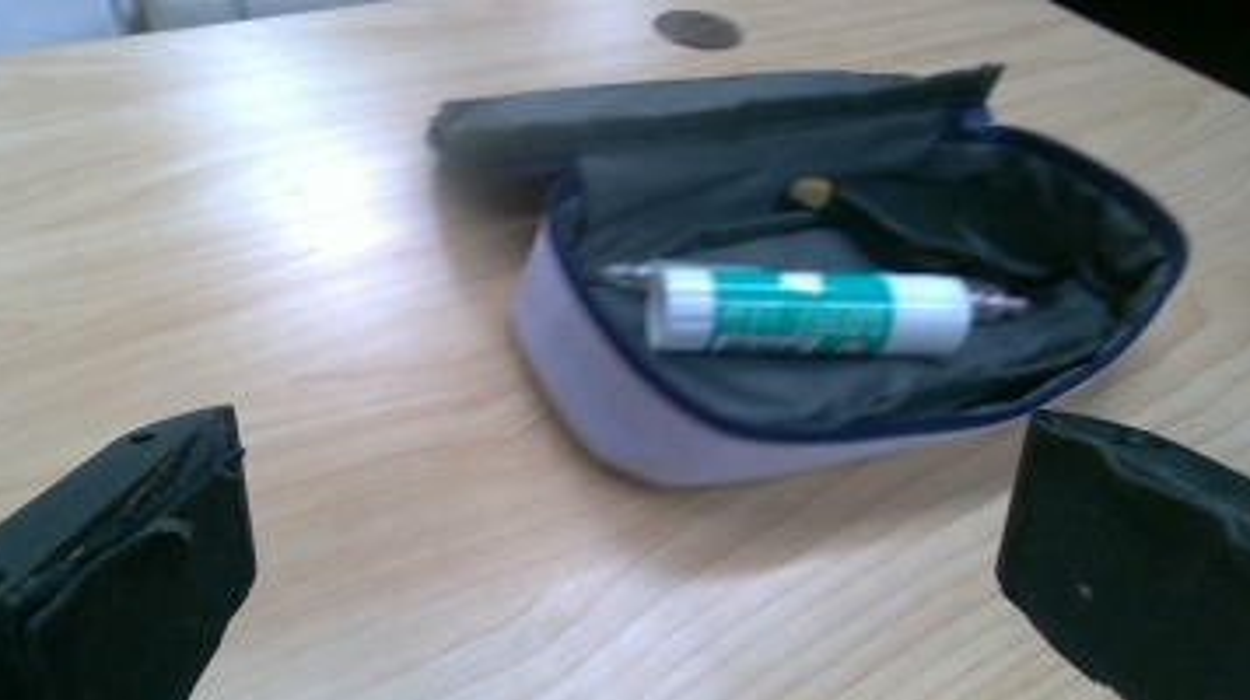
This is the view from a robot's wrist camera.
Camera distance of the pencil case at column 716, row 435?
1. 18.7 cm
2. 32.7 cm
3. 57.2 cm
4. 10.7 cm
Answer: 1.
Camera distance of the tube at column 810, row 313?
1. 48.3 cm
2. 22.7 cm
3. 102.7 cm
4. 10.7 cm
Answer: 2.
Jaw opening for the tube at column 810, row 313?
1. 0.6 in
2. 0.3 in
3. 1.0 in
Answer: 3.
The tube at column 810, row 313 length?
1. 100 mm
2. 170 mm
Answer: 1.
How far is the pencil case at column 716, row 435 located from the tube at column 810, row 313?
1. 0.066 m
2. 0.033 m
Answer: 1.
